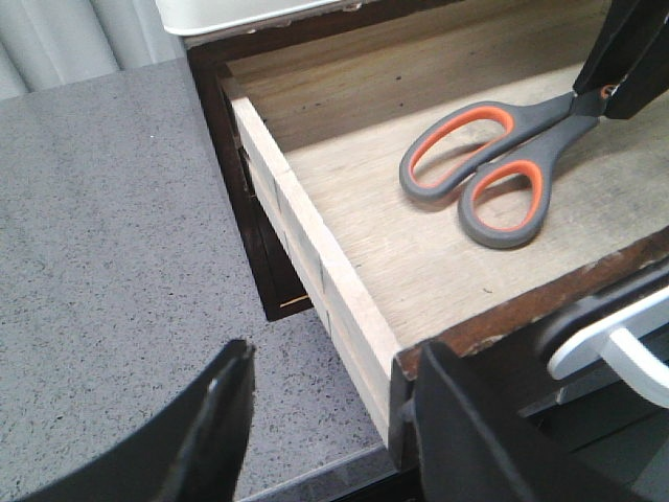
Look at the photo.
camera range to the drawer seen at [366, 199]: 28 cm
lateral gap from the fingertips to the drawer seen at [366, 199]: 2 cm to the right
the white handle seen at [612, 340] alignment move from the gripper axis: 9 cm to the right, 2 cm down
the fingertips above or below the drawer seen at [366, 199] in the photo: below
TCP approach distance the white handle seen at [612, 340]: 5 cm
